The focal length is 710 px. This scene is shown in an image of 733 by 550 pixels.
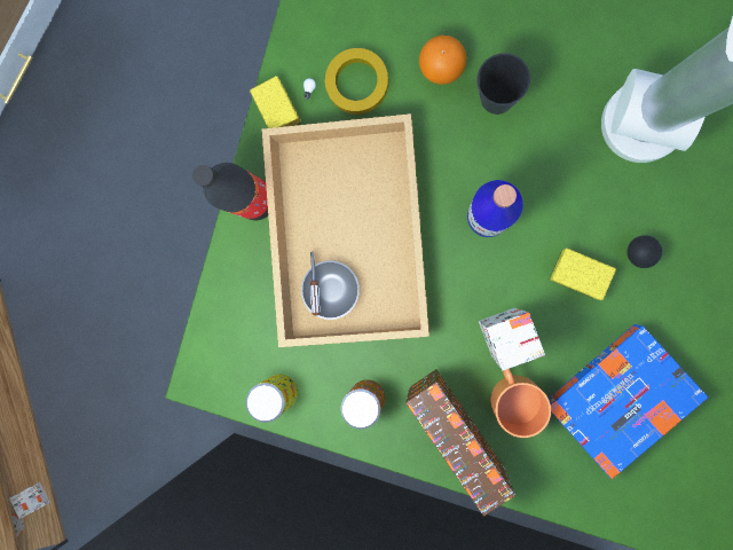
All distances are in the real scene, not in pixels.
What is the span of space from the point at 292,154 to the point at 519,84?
1.378ft

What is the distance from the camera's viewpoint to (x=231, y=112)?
205.4cm

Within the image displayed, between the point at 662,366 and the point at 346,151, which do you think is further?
the point at 346,151

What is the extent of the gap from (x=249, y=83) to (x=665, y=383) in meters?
1.413

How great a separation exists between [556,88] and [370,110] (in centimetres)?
33.2

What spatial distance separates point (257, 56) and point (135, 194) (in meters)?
0.535

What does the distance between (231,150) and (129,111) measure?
0.329 m

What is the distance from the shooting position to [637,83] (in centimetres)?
110.5

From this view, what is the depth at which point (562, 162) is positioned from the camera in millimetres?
1258

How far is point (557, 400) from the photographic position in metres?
1.202

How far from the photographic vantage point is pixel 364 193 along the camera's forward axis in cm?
128.8

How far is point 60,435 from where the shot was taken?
2.093m

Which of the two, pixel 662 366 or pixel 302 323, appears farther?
pixel 302 323

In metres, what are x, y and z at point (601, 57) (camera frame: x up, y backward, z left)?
(0.384, -1.253, -0.416)

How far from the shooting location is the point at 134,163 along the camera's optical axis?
208.1 cm

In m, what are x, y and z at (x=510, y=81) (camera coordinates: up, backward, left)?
(0.339, -1.246, -0.252)

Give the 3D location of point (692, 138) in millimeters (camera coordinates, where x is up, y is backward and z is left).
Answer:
(215, -1111, -511)

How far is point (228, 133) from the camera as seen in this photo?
2.055 m

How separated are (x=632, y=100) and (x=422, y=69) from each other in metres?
0.356

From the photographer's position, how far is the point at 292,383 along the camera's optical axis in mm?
1279
